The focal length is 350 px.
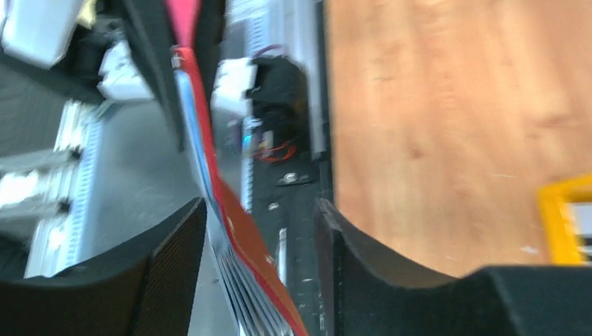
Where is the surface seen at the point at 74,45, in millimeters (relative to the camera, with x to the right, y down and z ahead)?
(-274, -152, 411)

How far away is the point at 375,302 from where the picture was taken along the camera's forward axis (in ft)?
0.210

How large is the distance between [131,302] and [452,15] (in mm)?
612

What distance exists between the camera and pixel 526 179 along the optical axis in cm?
44.9

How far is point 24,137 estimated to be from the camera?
6.901ft

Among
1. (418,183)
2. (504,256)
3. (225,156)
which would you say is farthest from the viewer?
(225,156)

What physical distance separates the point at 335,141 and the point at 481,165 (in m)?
0.198

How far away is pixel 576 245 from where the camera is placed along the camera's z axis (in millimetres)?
376

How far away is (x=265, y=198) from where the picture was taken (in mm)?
542

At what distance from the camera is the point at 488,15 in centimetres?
53.3

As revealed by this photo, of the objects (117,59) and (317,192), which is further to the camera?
(317,192)

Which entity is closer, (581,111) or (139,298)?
(139,298)

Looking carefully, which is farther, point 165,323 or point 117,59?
point 117,59

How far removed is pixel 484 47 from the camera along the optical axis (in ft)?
1.702

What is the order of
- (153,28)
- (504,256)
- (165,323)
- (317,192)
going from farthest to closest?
(317,192) → (504,256) → (153,28) → (165,323)

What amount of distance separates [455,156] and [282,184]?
246 millimetres

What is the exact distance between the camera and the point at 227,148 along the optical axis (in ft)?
1.959

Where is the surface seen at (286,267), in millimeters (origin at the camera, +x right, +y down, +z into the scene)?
(-15, 141, 500)

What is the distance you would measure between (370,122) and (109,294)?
0.503 m

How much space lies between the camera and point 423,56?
1.780 feet

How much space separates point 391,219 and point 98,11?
0.407m

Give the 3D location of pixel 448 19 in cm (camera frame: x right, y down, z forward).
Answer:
(23.5, -22.9, 55.0)

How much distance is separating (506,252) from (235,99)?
37.5 cm
